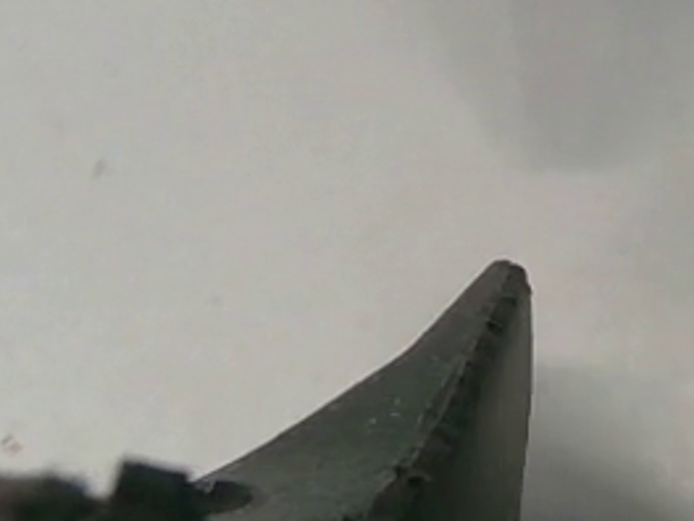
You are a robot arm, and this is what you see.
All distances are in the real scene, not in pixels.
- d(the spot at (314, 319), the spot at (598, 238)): 5.5 centimetres
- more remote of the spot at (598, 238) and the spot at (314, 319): the spot at (314, 319)
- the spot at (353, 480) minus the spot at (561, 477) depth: -10.4 centimetres
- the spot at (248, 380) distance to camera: 21.0 centimetres
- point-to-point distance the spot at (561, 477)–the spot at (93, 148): 9.4 centimetres
